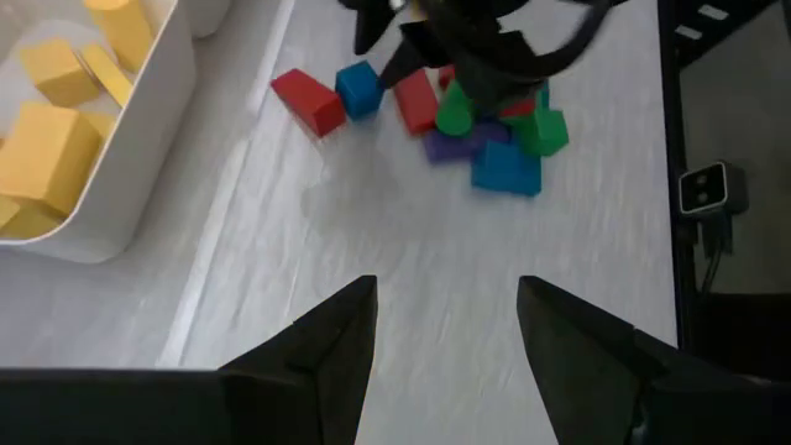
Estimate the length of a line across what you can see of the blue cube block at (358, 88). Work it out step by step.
Actual size ≈ 4.0 cm
Opposite edges: (348, 67), (371, 113)
Size in the image = √((371 − 348)² + (113 − 67)²) = 51 px
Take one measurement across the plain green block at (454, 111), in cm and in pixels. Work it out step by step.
Actual size ≈ 4.4 cm
Opposite edges: (454, 80), (454, 135)
Size in the image = 135 − 80 = 55 px
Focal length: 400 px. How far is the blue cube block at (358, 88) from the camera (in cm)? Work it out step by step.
Depth = focal length × actual size / size in the image = 400 × 4.0 / 51 = 31.4 cm
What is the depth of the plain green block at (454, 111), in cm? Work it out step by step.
Depth = focal length × actual size / size in the image = 400 × 4.4 / 55 = 32.0 cm
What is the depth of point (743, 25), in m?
0.63
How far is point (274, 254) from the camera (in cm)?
29.6
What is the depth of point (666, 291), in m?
0.36
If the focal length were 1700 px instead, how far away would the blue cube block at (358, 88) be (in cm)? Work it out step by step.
Depth = focal length × actual size / size in the image = 1700 × 4.0 / 51 = 133.3 cm
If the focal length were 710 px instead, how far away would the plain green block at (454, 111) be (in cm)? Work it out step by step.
Depth = focal length × actual size / size in the image = 710 × 4.4 / 55 = 56.8 cm
